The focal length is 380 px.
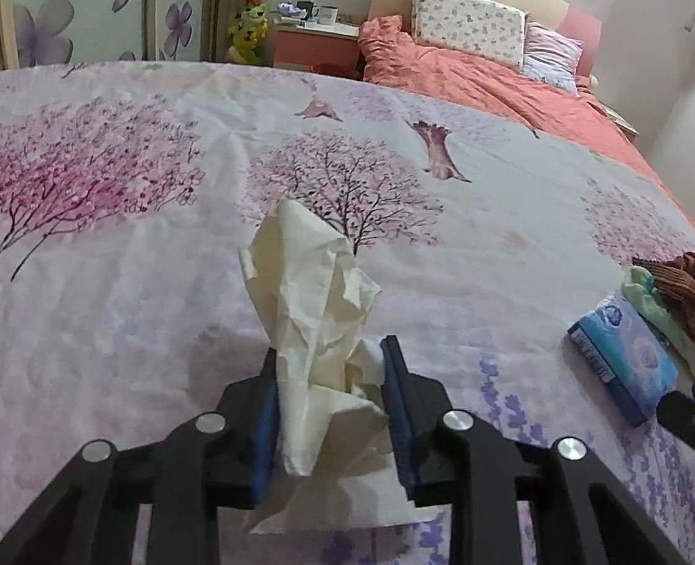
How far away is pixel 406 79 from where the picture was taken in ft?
3.841

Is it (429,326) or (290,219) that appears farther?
(429,326)

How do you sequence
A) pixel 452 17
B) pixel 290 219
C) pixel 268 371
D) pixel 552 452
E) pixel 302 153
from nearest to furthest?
pixel 552 452 → pixel 268 371 → pixel 290 219 → pixel 302 153 → pixel 452 17

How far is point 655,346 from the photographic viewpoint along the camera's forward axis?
0.546ft

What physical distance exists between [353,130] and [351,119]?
0.86 inches

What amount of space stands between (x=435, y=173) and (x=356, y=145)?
6.2cm

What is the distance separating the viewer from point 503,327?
0.602 ft

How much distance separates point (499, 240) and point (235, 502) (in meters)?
0.217

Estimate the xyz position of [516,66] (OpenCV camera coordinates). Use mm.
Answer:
(925, -1145, 1678)

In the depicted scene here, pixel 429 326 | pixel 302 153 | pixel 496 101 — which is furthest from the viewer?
pixel 496 101

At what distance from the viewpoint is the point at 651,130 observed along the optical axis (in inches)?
85.94

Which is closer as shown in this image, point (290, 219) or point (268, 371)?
point (268, 371)

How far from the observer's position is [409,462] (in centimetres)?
7.1

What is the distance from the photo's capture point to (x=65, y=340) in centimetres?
12.8

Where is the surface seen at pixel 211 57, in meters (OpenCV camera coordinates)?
(-0.775, -1.285, 1.828)

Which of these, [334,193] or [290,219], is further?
[334,193]

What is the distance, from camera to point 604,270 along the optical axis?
0.240 metres

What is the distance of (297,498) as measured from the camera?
0.109 meters

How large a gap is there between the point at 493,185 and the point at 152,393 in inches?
10.54

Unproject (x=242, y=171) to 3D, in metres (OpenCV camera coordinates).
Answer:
(-0.064, -0.068, 0.223)

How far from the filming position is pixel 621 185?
14.62 inches

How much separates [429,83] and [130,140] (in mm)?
1197

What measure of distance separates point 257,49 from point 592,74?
2.169m
